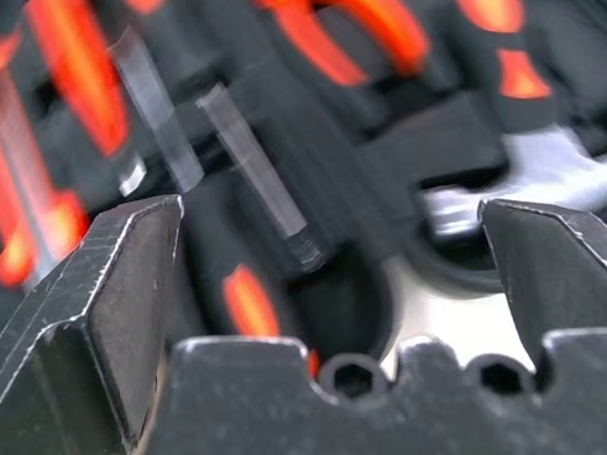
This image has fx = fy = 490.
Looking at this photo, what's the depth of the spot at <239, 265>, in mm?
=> 166 millimeters
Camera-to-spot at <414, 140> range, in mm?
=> 180 millimeters
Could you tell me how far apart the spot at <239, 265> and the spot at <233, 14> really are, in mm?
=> 111 millimeters
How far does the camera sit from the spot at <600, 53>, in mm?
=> 192 millimeters
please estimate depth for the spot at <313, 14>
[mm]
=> 208 millimeters
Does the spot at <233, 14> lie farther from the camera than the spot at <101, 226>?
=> Yes
